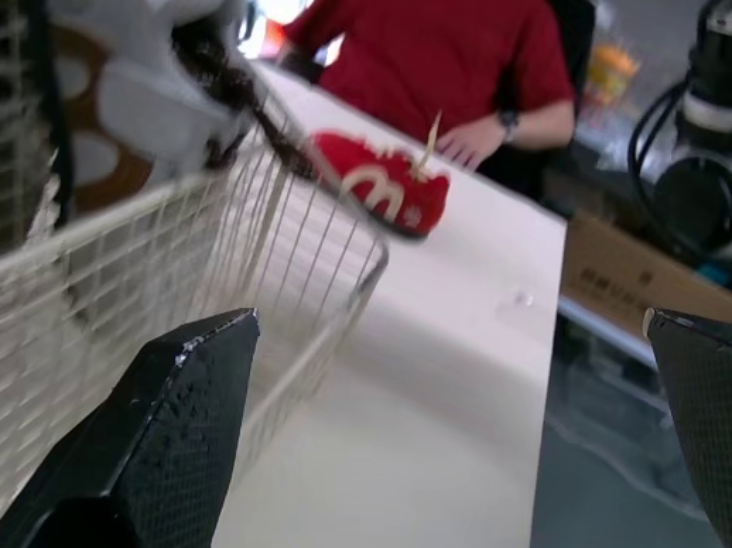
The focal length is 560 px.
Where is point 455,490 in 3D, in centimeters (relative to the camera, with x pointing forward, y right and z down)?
(31.0, 5.1, 12.2)

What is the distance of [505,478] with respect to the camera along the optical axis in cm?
33.2

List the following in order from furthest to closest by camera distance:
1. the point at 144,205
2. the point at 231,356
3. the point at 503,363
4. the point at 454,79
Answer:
the point at 454,79 > the point at 503,363 > the point at 144,205 > the point at 231,356

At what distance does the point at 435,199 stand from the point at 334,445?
266 mm

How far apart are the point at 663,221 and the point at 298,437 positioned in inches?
9.89

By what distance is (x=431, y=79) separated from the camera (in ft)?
3.08

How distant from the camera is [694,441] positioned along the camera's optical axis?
3.17 inches

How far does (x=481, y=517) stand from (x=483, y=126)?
722 mm

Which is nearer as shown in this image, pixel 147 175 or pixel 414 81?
pixel 147 175

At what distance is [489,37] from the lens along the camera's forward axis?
92.4 centimetres

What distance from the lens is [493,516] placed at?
306 millimetres

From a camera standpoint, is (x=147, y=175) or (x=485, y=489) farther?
(x=485, y=489)

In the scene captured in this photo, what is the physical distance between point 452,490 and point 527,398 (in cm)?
11.9

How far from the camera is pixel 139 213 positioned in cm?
19.4

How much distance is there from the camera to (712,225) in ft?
1.01

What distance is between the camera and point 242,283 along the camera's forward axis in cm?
35.1

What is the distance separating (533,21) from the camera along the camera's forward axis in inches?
36.48

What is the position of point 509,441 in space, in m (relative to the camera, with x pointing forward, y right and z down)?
(0.359, 0.094, 0.110)

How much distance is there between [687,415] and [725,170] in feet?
0.93

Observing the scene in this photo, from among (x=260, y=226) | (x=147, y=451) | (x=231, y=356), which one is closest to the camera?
(x=147, y=451)

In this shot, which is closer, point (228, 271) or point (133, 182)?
point (133, 182)

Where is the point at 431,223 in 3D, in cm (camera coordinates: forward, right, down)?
(50.7, 6.0, -4.7)

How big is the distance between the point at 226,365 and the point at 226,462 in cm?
1.5
